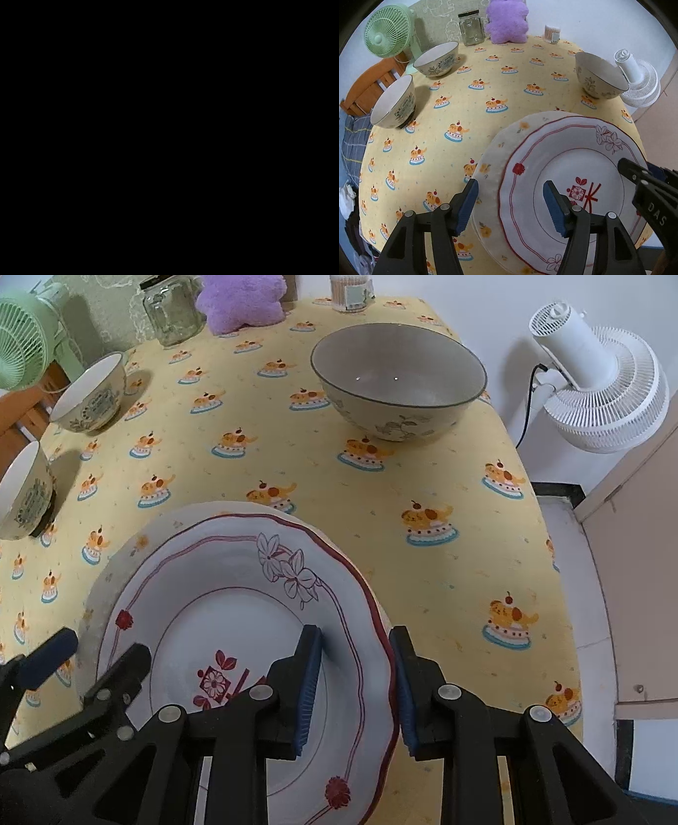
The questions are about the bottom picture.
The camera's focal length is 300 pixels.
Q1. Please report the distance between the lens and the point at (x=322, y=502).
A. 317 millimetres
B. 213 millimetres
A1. B

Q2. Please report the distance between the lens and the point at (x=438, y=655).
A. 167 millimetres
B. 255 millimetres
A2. A

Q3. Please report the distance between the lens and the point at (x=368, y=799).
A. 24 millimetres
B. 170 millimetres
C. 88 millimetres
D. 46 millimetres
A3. C

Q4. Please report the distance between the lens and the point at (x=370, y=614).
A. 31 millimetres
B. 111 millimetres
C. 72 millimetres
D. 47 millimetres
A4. B

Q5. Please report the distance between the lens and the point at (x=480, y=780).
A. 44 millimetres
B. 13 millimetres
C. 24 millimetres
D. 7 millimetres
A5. A

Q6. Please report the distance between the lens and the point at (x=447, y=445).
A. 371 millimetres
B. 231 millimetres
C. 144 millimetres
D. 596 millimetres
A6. B

